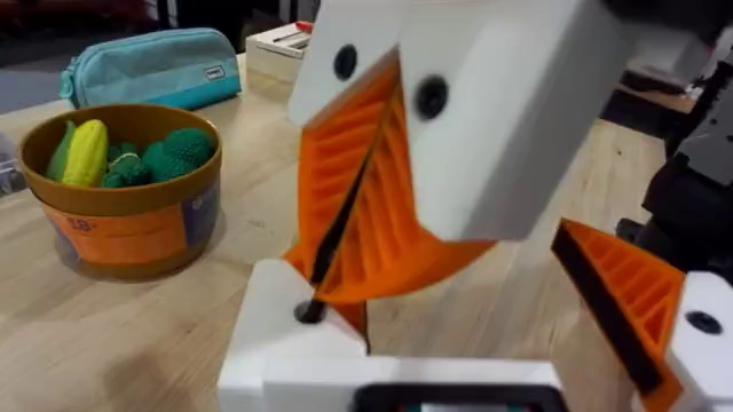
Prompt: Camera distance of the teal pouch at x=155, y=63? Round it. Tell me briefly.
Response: Close to 20 in.

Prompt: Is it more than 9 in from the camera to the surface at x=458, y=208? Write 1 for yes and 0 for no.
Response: 0

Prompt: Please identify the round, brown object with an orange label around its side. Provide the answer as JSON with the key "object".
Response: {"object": "bucket"}

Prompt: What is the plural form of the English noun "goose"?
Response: The plural form of "goose" is "geese".

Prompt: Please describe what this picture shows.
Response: The picture shows white gripper parts with ribbed orange fingers above a light wooden table, on which there are a brown bucket containing green and yellow items and a teal pouch.

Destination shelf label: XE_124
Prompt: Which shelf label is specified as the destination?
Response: The specified destination shelf label is XE_124.

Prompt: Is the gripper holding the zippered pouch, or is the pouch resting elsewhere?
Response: The gripper is not holding the pouch, which is resting on the table.

